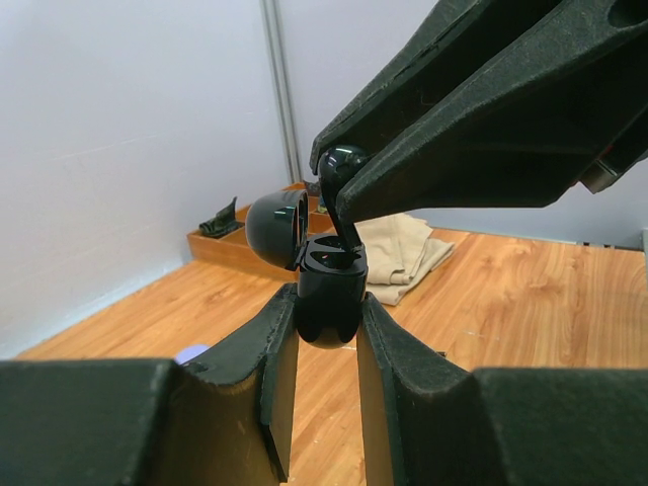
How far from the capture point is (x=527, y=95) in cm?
9.2

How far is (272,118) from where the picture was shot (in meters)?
0.937

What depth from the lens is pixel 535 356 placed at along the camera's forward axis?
1.388 feet

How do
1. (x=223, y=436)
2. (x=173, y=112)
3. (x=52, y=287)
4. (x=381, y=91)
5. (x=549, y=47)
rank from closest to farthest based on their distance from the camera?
(x=223, y=436) → (x=549, y=47) → (x=381, y=91) → (x=52, y=287) → (x=173, y=112)

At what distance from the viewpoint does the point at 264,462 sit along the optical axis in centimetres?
7.6

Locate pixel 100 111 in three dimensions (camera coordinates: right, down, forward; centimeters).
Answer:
(-36.2, -21.2, 61.6)

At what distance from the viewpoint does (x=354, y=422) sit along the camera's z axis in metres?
0.374

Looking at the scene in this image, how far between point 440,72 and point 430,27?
0.039ft

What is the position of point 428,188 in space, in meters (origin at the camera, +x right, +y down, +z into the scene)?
(0.029, -0.017, 0.116)

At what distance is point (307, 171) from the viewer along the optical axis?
1010 millimetres

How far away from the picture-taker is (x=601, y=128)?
0.112m

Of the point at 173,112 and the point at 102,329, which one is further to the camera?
the point at 173,112

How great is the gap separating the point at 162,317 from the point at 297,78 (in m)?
0.614

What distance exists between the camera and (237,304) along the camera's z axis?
0.598m

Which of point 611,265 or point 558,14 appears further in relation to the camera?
point 611,265

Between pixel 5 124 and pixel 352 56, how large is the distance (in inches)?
23.94

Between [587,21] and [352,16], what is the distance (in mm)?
806
